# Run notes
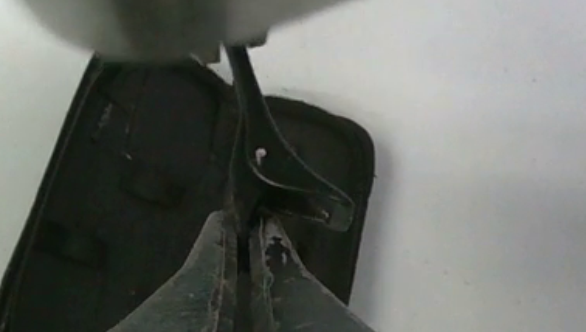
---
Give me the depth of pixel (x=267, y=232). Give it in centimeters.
Roughly 12.6 centimeters.

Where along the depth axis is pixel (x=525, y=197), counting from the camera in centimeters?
Roughly 50.2 centimeters.

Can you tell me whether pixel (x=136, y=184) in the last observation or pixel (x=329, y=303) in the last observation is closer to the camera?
Pixel (x=329, y=303) in the last observation.

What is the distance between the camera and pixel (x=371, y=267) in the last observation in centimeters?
Roughly 43.4 centimeters.

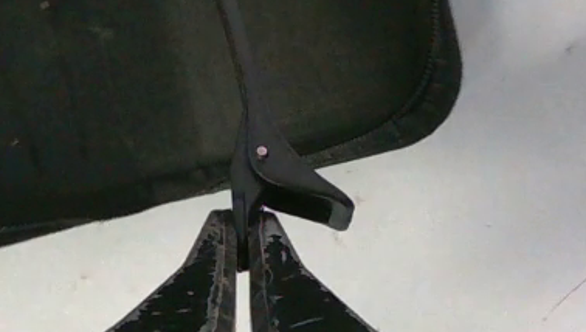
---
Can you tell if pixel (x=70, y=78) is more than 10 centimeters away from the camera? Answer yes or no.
Yes.

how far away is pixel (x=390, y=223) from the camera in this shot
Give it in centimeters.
Roughly 22.6 centimeters.

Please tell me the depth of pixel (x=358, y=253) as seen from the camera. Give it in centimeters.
Roughly 22.5 centimeters.

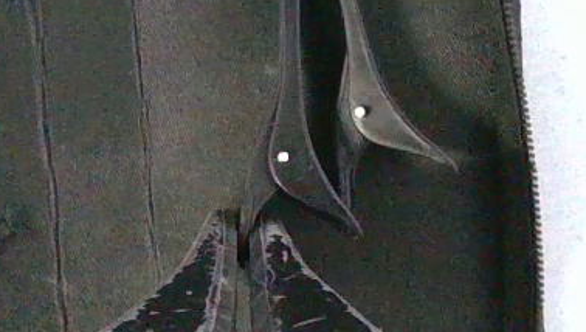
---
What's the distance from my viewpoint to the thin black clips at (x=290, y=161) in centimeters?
Roughly 13.6 centimeters.

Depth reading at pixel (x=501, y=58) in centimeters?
Roughly 15.1 centimeters.

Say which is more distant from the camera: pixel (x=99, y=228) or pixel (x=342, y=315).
Pixel (x=99, y=228).

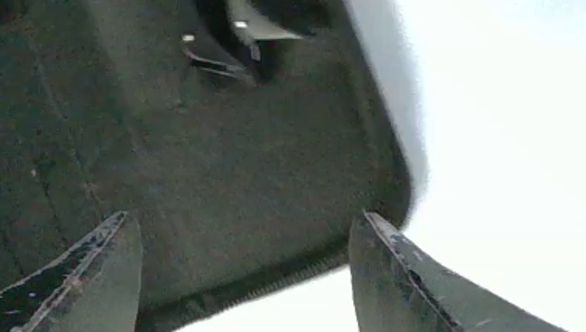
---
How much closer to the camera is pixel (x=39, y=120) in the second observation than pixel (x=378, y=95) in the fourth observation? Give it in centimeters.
3.3 centimeters.

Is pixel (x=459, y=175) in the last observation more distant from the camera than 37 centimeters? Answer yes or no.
No.

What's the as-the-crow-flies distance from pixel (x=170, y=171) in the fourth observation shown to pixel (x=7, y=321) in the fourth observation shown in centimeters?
Roughly 14.8 centimeters.

